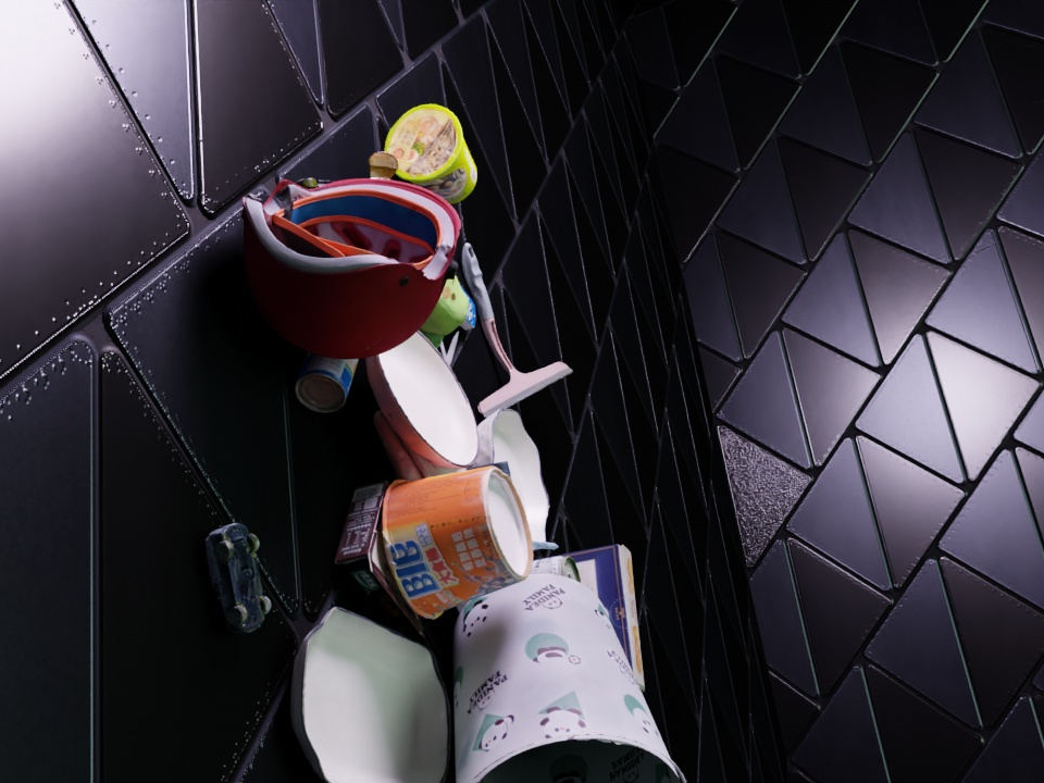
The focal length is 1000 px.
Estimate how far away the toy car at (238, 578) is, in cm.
82.8
